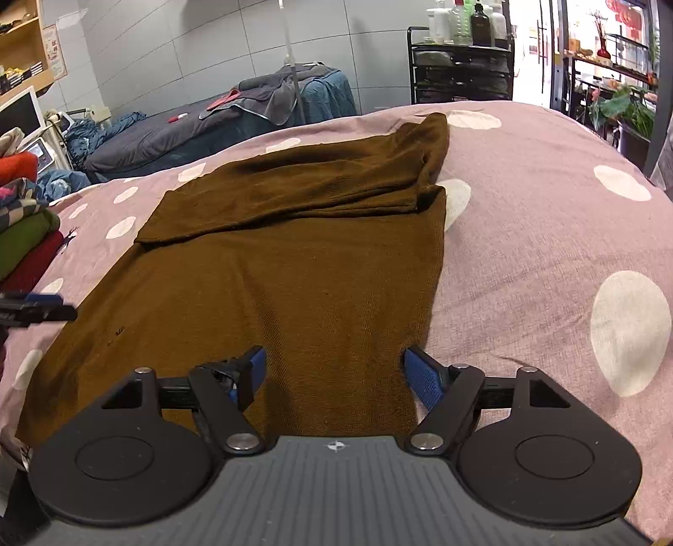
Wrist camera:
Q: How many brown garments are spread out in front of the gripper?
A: There is one brown garment.
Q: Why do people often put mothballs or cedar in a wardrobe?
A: They do it to keep moths from damaging their clothes.
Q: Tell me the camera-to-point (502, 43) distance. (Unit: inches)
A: 26.2 in
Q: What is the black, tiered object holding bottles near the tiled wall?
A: It is a storage rack.
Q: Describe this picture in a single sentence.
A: A gripper with two blue-padded black fingers faces a brown garment lying partly folded on a pink surface with white spots, in a room with grey wall tiles, shelves and piles of fabric.
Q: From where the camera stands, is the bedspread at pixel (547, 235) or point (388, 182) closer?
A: The bedspread at pixel (547, 235)
